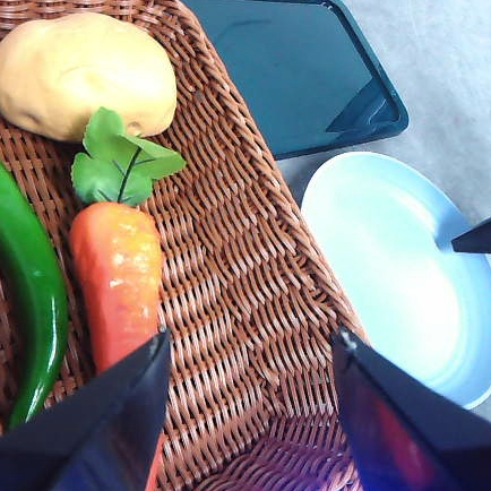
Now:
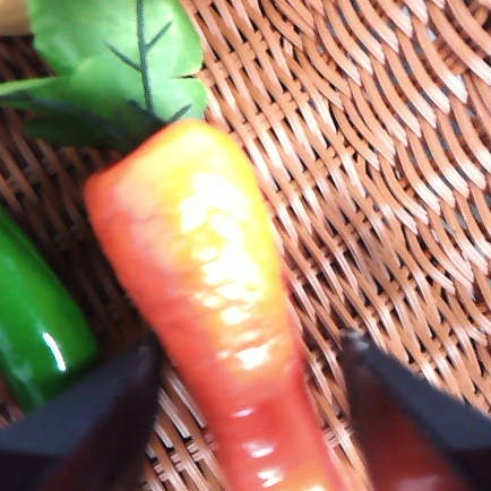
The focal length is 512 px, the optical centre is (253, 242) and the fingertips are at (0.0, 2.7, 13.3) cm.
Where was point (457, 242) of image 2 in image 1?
[246, 292]
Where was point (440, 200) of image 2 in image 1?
[241, 269]
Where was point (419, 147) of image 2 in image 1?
[234, 244]
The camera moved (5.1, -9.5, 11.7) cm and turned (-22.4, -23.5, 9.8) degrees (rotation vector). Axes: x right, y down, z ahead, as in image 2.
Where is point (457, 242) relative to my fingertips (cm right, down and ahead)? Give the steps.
In image 1: (246, 292)
Lens distortion: small
Without the rotation = (246, 292) rotated by (22.4, 23.5, -9.8) degrees = (465, 61)
Shift in y = 61 - 242 = -181 px
Pixels from centre = 61 - 242 = -181 px
Depth = (focal length * move down - pixels from centre * move ahead) / shift = (512 * (-9.5) - (-181) * 11.7) / (-181) = (-4864 - (-2117.7)) / (-181) = -2746.3 / (-181) = 15.2 cm
Right of the camera = (x - centre x) * depth / focal length = (457 - 253) * 15.2 / 512 = 6.1 cm
Down from the camera = (y - centre y) * depth / focal length = (242 - 242) * 15.2 / 512 = 0.0 cm
From the fingertips = (right, down, depth) - fingertips = (6.1, 0.0, 15.2) - (0.0, 2.7, 13.3) = (6.1, -2.7, 1.9) cm
Between the fingers? no
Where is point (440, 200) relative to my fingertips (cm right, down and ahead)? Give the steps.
In image 1: (241, 269)
Lens distortion: small
Without the rotation = (241, 269) rotated by (22.4, 23.5, -9.8) degrees = (456, 35)
Shift in y = 35 - 200 = -165 px
Pixels from centre = 35 - 242 = -207 px
Depth = (focal length * move down - pixels from centre * move ahead) / shift = (512 * (-9.5) - (-207) * 11.7) / (-165) = (-4864 - (-2421.9)) / (-165) = -2442.1 / (-165) = 14.8 cm
Right of the camera = (x - centre x) * depth / focal length = (440 - 253) * 14.8 / 512 = 5.4 cm
Down from the camera = (y - centre y) * depth / focal length = (200 - 242) * 14.8 / 512 = -1.2 cm
From the fingertips = (right, down, depth) - fingertips = (5.4, -1.2, 14.8) - (0.0, 2.7, 13.3) = (5.4, -3.9, 1.5) cm
Between the fingers? no
